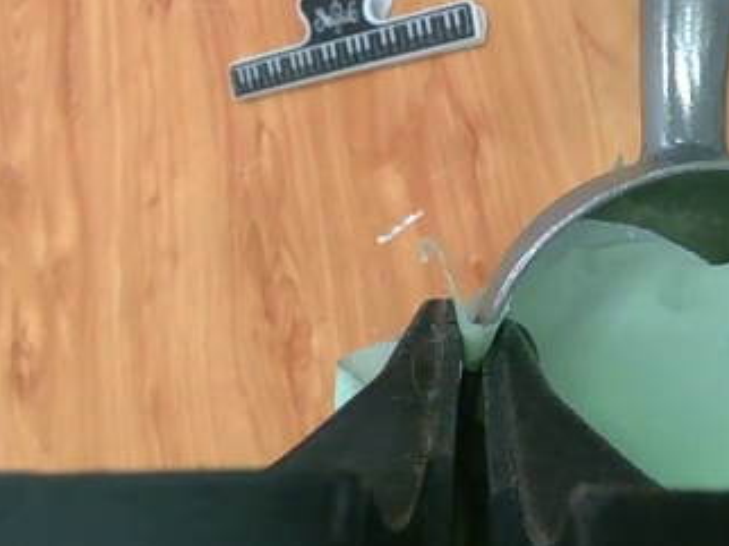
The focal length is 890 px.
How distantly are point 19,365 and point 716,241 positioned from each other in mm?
476

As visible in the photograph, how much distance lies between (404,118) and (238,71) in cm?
10.7

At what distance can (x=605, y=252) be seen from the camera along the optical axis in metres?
0.144

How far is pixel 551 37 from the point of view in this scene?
38.0 cm

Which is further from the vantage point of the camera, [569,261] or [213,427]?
[213,427]

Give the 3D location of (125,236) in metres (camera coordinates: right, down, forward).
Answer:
(-0.131, -0.021, 0.510)

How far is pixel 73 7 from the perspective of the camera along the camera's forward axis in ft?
1.933

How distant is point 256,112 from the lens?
0.473 metres

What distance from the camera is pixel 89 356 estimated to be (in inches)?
19.91

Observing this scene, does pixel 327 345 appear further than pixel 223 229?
No

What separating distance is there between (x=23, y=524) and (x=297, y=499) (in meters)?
0.010

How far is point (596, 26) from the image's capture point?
368 millimetres

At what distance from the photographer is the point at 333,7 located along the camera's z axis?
434 mm

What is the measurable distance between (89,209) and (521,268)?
1.445ft

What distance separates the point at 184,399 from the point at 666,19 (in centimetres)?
36.7

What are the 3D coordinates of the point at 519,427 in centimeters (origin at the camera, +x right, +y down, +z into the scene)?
(1.7, 1.6, 9.4)

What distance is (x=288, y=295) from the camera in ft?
1.424

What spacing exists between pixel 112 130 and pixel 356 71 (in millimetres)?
175

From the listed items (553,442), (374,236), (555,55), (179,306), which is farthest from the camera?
(179,306)

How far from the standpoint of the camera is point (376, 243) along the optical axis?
411 mm

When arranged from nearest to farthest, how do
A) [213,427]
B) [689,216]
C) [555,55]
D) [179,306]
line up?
1. [689,216]
2. [555,55]
3. [213,427]
4. [179,306]

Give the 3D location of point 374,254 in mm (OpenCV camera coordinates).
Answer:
(5, -9, 411)
